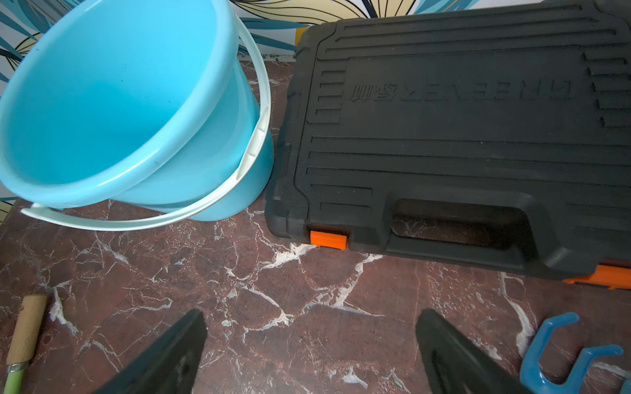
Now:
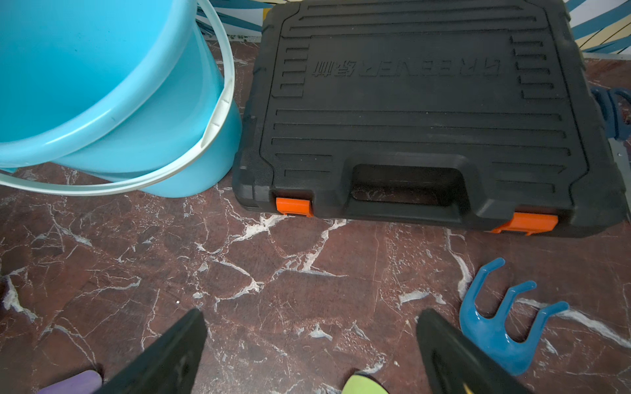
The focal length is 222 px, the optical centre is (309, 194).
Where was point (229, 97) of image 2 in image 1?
[265, 126]
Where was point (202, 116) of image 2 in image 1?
[238, 145]
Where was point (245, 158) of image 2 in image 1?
[279, 188]
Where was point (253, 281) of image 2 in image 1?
[283, 313]
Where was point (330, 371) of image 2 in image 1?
out of view
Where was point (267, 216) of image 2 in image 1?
[297, 244]
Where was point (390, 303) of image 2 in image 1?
hidden
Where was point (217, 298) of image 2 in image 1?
[245, 329]
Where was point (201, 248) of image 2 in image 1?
[231, 273]
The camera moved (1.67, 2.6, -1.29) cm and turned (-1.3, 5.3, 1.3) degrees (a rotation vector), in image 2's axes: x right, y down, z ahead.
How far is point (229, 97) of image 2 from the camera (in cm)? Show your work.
In image 1: (265, 126)
Lens distortion: small, but non-square pixels can throw off triangulation
Depth ≈ 23.4 cm
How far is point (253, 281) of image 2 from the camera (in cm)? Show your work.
In image 1: (283, 313)
Lens distortion: small, but non-square pixels can throw off triangulation
Depth ≈ 27.6 cm
